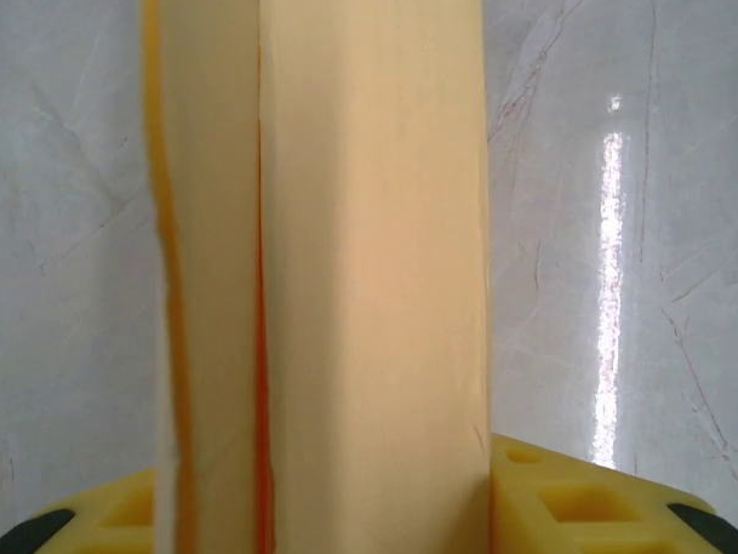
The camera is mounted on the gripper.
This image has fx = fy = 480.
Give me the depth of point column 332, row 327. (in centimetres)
The depth is 7.0 cm.
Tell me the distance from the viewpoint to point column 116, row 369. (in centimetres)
18.4 cm, roughly.
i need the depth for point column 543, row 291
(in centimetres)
That's 17.6 cm.
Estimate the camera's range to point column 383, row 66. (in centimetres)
I'd say 7.6 cm.
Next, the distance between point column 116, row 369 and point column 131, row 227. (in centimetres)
Somewhere around 5.6 cm.
